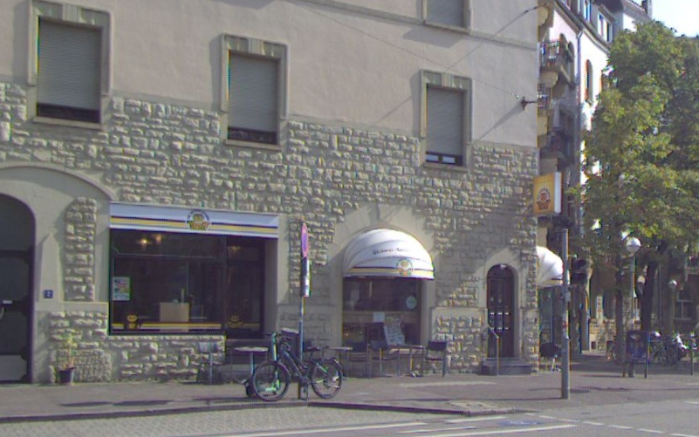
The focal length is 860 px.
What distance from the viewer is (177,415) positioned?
1388 cm

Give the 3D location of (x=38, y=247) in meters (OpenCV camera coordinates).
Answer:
(-6.05, 0.60, 18.05)

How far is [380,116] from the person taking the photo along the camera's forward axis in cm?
2148

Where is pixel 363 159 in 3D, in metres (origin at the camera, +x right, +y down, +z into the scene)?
(0.39, -1.36, 21.14)

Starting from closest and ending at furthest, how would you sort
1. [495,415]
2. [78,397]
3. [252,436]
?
[252,436]
[495,415]
[78,397]

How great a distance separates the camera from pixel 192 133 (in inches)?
768

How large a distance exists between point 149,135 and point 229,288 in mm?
6950

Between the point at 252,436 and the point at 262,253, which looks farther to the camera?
the point at 262,253

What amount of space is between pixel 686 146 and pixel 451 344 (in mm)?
25131

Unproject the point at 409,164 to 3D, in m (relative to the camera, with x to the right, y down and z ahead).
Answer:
(1.55, -1.29, 21.65)

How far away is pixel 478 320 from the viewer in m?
22.0

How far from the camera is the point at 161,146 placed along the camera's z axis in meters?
19.2

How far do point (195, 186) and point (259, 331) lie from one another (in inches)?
143

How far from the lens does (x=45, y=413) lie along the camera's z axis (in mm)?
13765

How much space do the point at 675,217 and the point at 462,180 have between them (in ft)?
48.9

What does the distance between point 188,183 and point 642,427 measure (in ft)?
37.9

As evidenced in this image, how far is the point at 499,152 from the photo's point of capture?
22.7m

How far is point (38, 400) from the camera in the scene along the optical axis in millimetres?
14334

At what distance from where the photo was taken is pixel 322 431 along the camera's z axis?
1187 cm

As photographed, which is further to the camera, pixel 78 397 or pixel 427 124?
pixel 427 124

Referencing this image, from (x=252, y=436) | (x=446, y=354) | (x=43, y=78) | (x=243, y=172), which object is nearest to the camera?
(x=252, y=436)

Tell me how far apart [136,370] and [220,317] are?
2.42 meters

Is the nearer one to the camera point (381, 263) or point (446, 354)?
point (381, 263)
